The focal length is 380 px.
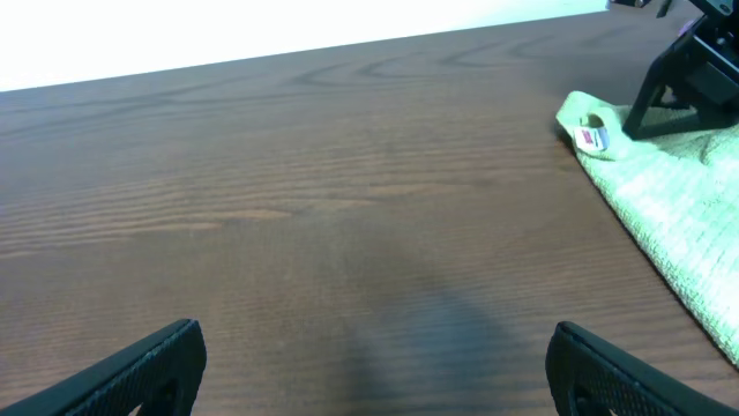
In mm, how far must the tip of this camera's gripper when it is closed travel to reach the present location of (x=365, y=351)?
145

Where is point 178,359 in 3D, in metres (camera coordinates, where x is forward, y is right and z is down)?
(0.085, -0.044, 0.034)

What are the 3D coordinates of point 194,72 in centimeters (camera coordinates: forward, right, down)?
(54.0, -25.9, -19.8)

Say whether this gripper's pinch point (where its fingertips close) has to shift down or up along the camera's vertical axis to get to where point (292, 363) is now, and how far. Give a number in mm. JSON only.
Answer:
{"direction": "down", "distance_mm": 61}

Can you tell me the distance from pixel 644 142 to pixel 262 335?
350 millimetres

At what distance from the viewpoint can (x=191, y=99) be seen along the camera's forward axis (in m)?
0.480

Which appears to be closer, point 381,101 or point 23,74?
point 381,101

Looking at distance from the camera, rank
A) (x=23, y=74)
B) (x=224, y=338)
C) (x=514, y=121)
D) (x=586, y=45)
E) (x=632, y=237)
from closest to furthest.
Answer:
(x=224, y=338) < (x=632, y=237) < (x=514, y=121) < (x=586, y=45) < (x=23, y=74)

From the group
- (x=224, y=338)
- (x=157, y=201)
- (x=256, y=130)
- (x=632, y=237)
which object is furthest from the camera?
(x=256, y=130)

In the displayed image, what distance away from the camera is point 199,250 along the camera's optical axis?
0.298 m

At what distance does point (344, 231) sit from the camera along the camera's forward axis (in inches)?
11.82

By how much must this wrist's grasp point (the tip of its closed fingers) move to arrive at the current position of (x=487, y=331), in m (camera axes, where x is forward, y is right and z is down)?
(0.138, 0.072, 0.043)

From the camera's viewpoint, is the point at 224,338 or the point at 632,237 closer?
the point at 224,338

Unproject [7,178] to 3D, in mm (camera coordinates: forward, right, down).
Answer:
(388, -382, -31)

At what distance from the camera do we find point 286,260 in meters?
0.285

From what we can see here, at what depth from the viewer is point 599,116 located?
1.076 feet

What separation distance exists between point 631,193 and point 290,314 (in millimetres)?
281

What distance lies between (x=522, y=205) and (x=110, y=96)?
542mm

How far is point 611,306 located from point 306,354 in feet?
0.642

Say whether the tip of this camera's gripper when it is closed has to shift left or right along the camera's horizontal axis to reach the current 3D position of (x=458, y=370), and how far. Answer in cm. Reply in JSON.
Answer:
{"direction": "right", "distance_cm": 5.1}

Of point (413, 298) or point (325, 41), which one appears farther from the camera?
point (325, 41)

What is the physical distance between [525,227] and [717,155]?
0.607 feet

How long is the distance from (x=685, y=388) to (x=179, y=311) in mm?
275

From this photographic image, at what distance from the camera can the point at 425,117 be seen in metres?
0.409

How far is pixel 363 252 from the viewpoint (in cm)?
28.5

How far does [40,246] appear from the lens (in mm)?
314

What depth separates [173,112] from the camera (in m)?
0.461
